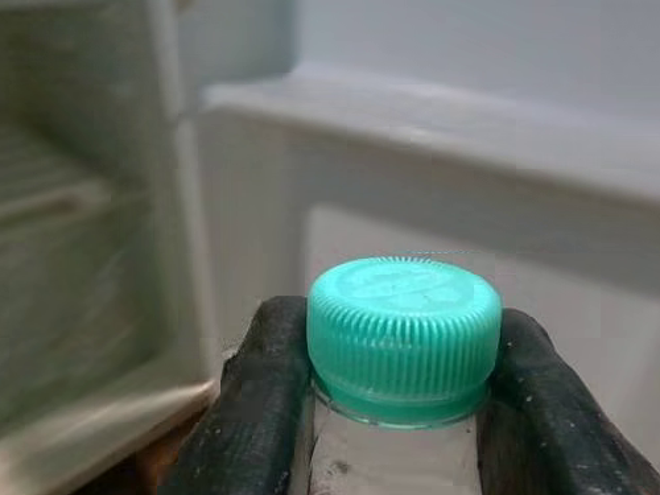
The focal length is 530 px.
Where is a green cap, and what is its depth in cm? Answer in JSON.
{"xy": [401, 329], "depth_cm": 7.1}
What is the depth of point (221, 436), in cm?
6.2
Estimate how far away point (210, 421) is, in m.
0.07
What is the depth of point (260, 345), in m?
0.08
